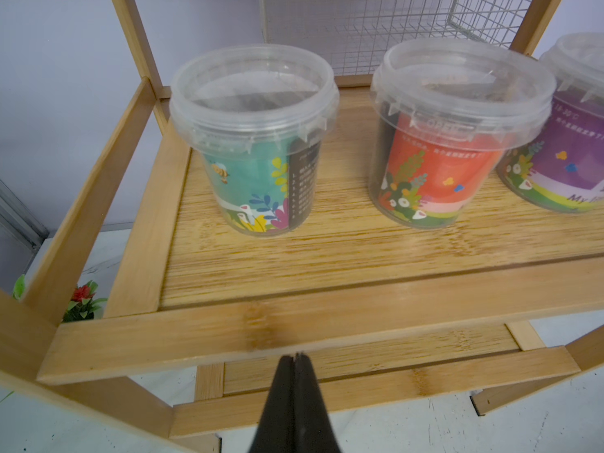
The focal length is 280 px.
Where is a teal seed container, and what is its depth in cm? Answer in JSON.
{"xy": [259, 143], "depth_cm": 9.9}
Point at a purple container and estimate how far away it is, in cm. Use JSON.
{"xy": [591, 152], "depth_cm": 12.5}
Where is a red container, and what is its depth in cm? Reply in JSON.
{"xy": [437, 164], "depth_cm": 11.6}
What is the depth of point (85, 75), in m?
0.40
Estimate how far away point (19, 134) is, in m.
0.45
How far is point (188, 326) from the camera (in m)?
0.11
